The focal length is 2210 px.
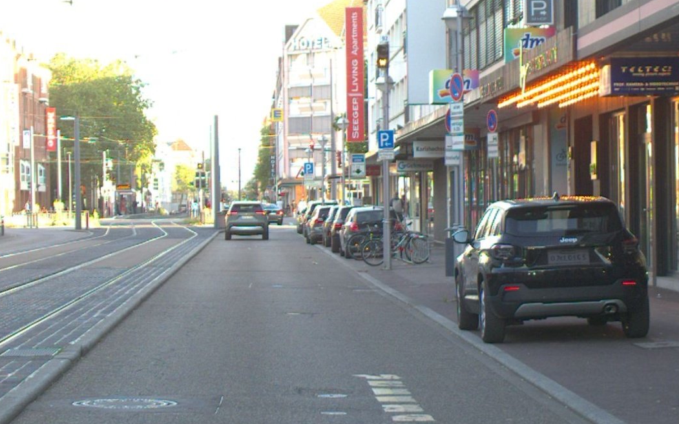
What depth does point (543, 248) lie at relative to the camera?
76.3 feet

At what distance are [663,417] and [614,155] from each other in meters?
26.1

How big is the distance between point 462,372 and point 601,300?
3454 mm

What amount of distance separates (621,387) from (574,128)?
3089 centimetres

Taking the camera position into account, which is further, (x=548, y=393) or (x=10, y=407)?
(x=548, y=393)

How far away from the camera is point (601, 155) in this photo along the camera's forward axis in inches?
1767

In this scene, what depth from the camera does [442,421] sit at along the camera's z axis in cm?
1562

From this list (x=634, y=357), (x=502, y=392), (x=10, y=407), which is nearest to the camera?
(x=10, y=407)

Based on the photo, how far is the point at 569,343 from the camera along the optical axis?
23431 millimetres

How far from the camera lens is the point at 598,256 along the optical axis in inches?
919

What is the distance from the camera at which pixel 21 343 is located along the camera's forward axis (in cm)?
2243

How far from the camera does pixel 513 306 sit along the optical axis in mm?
23404

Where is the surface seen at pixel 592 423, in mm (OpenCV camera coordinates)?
(1794, 1491, 15810)

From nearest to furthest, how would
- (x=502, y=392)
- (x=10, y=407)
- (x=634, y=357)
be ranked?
1. (x=10, y=407)
2. (x=502, y=392)
3. (x=634, y=357)

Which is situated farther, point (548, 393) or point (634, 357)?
point (634, 357)

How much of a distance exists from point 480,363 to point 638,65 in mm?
10803

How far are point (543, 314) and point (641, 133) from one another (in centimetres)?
1757

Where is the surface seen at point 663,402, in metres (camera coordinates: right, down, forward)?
(2.44, 1.43, 16.79)

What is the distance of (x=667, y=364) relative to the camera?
20361mm

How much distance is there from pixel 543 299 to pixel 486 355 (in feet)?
4.52

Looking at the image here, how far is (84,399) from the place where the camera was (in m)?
16.8

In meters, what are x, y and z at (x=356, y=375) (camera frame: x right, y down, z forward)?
(0.15, 1.45, 19.61)
